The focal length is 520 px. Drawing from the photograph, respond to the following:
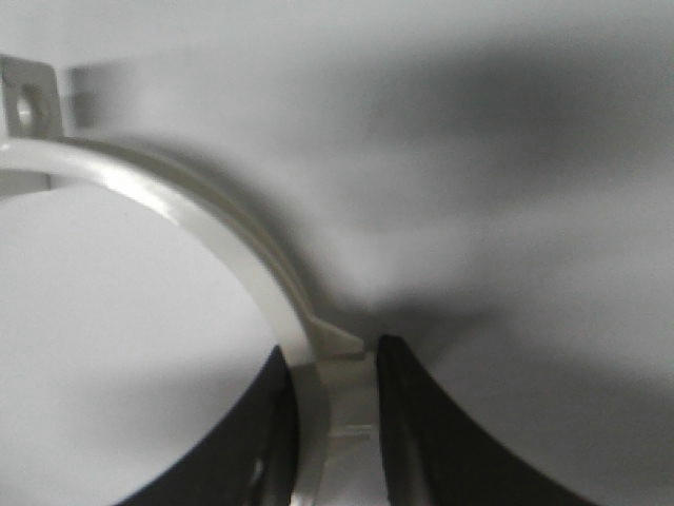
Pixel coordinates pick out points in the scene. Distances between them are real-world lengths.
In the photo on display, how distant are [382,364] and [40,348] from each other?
0.094m

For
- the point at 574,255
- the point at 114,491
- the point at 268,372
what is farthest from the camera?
the point at 114,491

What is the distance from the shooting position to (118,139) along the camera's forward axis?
0.125m

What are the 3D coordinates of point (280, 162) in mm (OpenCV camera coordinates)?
(-13, -18, 122)

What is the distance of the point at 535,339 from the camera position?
123 millimetres

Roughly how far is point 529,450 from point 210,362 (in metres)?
0.082

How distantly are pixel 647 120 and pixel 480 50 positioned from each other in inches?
1.53

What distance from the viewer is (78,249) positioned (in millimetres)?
132

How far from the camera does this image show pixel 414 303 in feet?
0.409

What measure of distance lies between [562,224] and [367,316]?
5.0cm

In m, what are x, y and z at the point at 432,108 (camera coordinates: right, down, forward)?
(0.022, -0.030, 0.117)

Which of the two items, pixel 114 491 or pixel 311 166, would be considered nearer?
pixel 311 166

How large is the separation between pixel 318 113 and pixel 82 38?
5.8 centimetres

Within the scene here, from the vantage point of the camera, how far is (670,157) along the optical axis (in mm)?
114

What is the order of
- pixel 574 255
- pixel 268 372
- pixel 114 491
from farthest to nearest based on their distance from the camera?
pixel 114 491, pixel 574 255, pixel 268 372

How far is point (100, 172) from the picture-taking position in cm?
10.1

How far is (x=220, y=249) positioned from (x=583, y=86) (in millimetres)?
85

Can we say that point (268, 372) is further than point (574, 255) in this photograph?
No

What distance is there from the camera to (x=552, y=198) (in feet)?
0.386

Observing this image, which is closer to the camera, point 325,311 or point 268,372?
point 268,372

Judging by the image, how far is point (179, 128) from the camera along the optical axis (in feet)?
0.404

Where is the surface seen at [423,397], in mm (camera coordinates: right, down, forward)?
(15, 26, 87)

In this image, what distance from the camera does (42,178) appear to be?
123 millimetres
